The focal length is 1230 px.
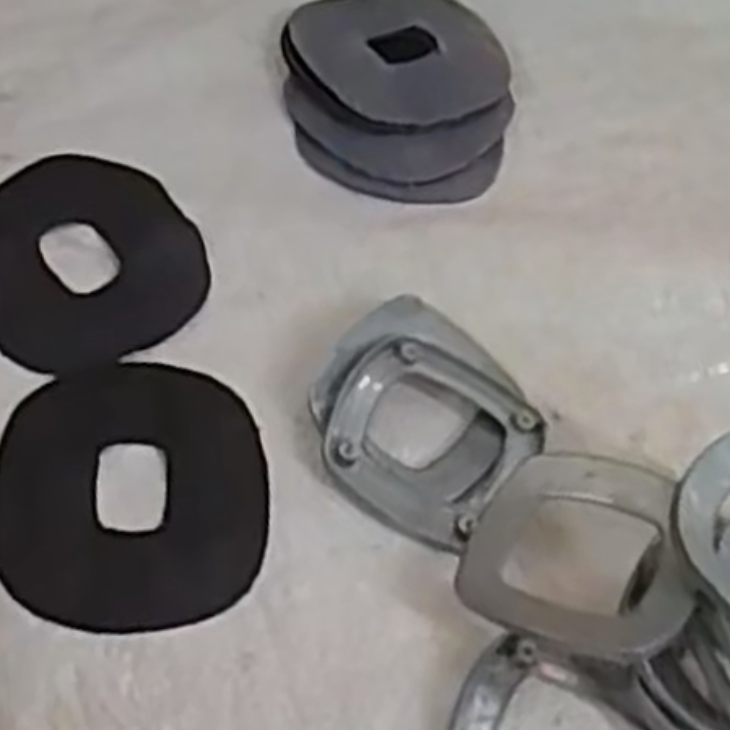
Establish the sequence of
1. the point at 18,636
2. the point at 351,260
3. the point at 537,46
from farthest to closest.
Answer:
the point at 537,46 → the point at 351,260 → the point at 18,636

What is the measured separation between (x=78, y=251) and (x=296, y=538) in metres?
0.119

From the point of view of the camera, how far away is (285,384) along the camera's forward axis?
38.4 centimetres

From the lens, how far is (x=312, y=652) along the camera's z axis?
0.344 metres

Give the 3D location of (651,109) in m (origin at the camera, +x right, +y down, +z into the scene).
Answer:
(0.113, -0.101, 0.485)

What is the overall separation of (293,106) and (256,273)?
0.072 metres

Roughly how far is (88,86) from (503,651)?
0.241m

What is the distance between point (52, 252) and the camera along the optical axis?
39.5cm

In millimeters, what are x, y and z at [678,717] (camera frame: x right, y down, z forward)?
(80, 89, 339)

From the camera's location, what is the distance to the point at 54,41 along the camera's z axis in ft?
1.470

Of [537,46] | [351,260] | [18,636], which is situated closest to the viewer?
[18,636]

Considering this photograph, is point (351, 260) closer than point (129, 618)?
No

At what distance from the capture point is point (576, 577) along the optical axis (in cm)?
36.8

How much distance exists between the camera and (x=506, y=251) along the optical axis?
16.92 inches

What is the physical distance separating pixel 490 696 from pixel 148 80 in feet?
0.794

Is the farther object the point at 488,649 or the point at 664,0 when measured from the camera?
the point at 664,0

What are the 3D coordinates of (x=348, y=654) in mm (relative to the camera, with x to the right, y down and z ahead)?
(-5, 76, 345)

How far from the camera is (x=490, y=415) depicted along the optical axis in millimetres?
388

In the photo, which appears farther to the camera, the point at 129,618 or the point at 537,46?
the point at 537,46

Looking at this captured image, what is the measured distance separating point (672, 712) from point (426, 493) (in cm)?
8.6

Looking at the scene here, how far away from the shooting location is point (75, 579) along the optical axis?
0.341 meters

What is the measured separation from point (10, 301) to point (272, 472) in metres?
0.099

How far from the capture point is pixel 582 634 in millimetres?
327
